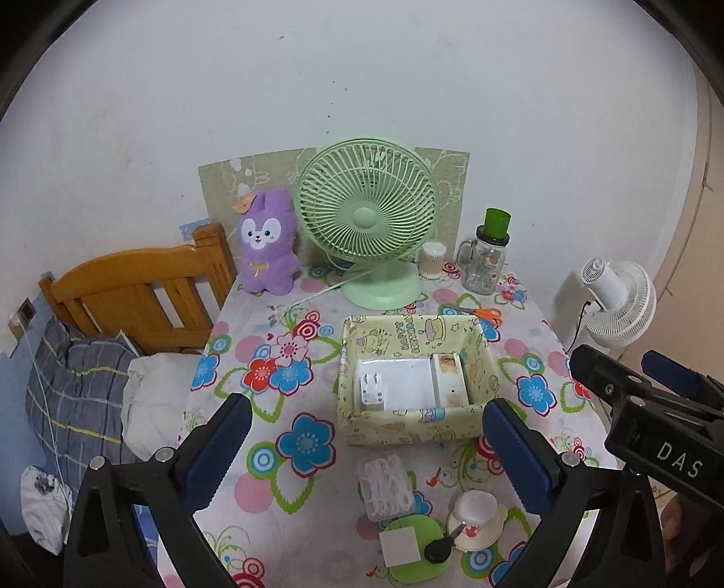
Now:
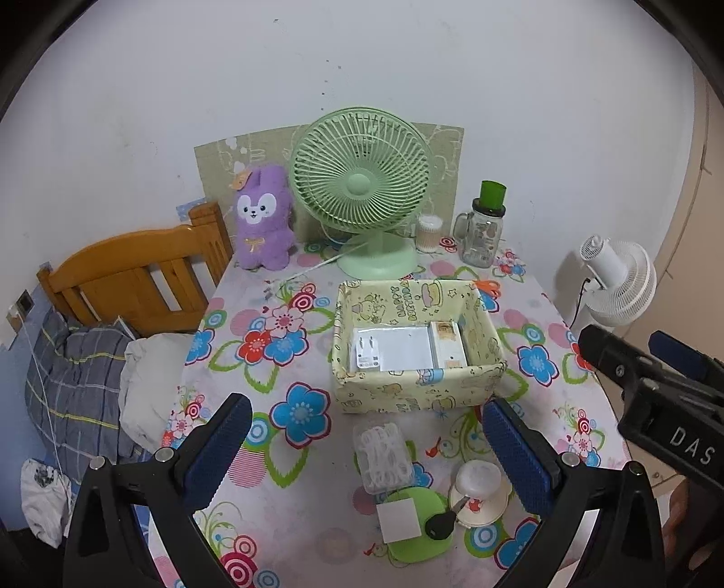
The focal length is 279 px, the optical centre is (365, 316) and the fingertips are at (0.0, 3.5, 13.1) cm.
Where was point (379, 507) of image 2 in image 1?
[381, 534]
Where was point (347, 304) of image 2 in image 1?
[352, 338]
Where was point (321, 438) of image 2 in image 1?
[326, 468]
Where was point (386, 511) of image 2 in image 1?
[388, 537]
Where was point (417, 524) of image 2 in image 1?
[417, 550]
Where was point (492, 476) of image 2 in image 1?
[489, 504]
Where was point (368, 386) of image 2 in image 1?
[372, 424]
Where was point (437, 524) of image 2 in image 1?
[435, 549]
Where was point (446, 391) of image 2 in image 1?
[447, 426]
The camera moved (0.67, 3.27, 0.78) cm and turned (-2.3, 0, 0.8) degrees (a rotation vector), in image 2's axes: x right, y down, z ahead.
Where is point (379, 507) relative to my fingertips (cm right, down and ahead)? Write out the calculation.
Match in image 1: (381, 534)
Lens distortion: too large to triangulate
Depth ≈ 23.7 cm
Right of the camera ≈ 1.5 cm
Down from the camera ≈ 19.7 cm
Offset = (right, down, depth) - fingertips = (1.5, 19.7, 23.7) - (0.0, 3.5, 13.1) = (1.5, 16.2, 10.6) cm
Would closing now pinch that exact spot? no
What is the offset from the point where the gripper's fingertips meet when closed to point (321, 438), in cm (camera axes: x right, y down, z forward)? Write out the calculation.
Match in image 1: (326, 468)
Lens distortion: too large to triangulate
Depth ≈ 32.4 cm
Right of the camera ≈ -5.5 cm
Down from the camera ≈ 15.4 cm
Offset = (right, down, depth) - fingertips = (-5.5, 15.4, 32.4) - (0.0, 3.5, 13.1) = (-5.5, 11.9, 19.3) cm
Would closing now pinch that exact spot? no
